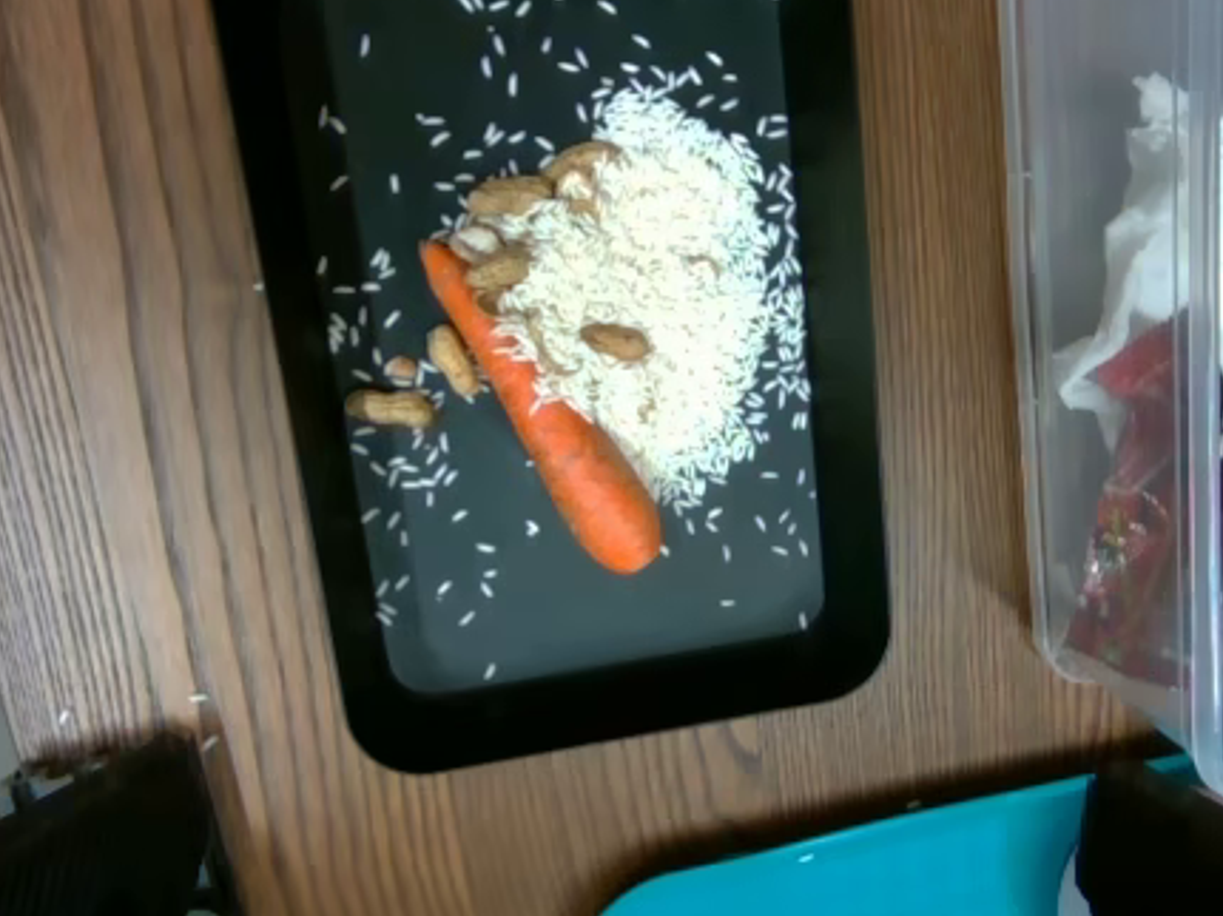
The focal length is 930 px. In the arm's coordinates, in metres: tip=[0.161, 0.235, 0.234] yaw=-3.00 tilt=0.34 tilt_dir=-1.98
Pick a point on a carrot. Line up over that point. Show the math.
Carrot: at (601, 499)
Where the gripper would land: (522, 455)
Offset right in the image ~ 0.024 m
Offset up in the image ~ -0.013 m
Image right, in the arm's axes = (cos(yaw), sin(yaw)) = (cos(-3.00), sin(-3.00)) = (-0.990, -0.141)
Image up, in the arm's axes = (-sin(yaw), cos(yaw)) = (0.141, -0.990)
Move = offset right * image right + offset up * image up = 0.024 * (-0.990, -0.141) + (-0.013) * (0.141, -0.990) = (-0.026, 0.009) m
Goal = tip + move = (0.161, 0.235) + (-0.026, 0.009) = (0.135, 0.244) m
Length of the move = sqrt((-0.026)**2 + 0.009**2) = 0.028 m
Already lined up (within 0.02 m)? 0.028 >= 0.02, so no
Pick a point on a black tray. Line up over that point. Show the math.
Black tray: at (595, 655)
Where the gripper would land: (522, 455)
Offset right in the image ~ 0.025 m
Offset up in the image ~ -0.076 m
Image right, in the arm's axes = (cos(yaw), sin(yaw)) = (cos(-3.00), sin(-3.00)) = (-0.990, -0.141)
Image up, in the arm's axes = (-sin(yaw), cos(yaw)) = (0.141, -0.990)
Move = offset right * image right + offset up * image up = 0.025 * (-0.990, -0.141) + (-0.076) * (0.141, -0.990) = (-0.035, 0.072) m
Goal = tip + move = (0.161, 0.235) + (-0.035, 0.072) = (0.126, 0.307) m
Length of the move = sqrt((-0.035)**2 + 0.072**2) = 0.080 m
Already lined up (within 0.02 m)? 0.080 >= 0.02, so no
